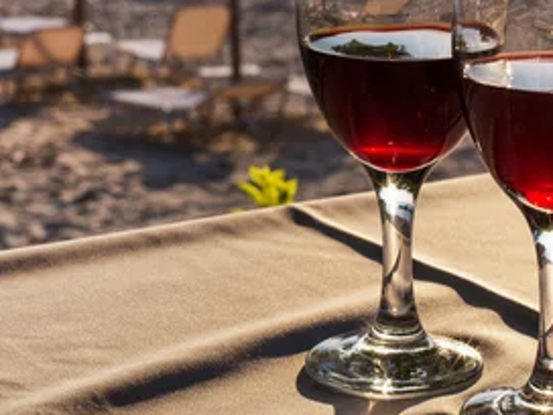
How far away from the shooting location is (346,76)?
3.86 feet

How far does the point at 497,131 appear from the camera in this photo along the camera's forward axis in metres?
1.04

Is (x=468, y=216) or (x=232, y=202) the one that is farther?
(x=232, y=202)

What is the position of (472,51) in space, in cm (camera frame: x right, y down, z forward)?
(14, -11, 104)

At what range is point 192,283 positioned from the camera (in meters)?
1.43

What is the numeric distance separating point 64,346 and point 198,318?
5.1 inches

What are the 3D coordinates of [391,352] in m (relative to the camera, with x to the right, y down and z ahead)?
(0.09, 0.12, 1.22)

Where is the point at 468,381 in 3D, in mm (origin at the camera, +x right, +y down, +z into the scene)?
(155, 140, 1198)

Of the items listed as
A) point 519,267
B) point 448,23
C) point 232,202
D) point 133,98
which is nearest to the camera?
point 448,23

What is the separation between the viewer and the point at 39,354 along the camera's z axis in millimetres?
1266

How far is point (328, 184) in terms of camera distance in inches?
429

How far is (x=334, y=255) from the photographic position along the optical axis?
152cm

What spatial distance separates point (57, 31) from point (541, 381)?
13.8 metres

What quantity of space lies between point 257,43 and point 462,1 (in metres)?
16.9

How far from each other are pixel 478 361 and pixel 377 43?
28cm

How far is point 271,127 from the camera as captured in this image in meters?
13.0

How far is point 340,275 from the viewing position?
1463mm

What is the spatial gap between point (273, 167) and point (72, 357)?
407 inches

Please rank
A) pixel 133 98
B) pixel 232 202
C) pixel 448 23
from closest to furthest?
pixel 448 23, pixel 232 202, pixel 133 98

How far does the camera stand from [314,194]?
34.5 ft

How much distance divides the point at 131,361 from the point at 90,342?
6 cm

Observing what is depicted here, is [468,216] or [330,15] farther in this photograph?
[468,216]
